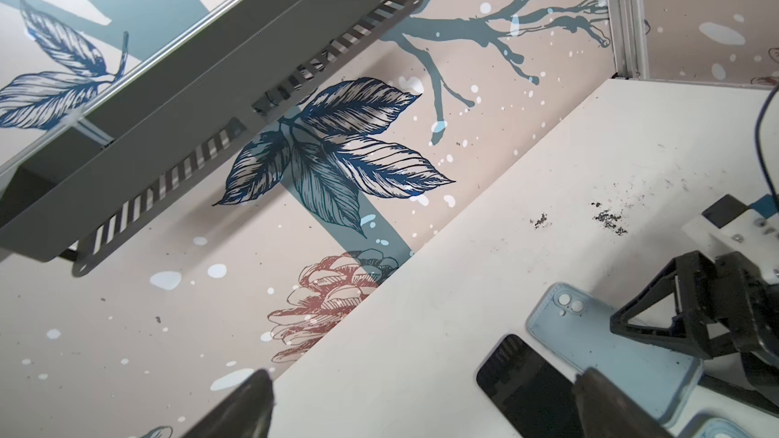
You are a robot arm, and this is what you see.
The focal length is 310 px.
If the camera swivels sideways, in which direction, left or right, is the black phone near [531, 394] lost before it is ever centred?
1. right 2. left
2
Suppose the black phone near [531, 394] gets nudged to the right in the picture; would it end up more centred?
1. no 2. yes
1
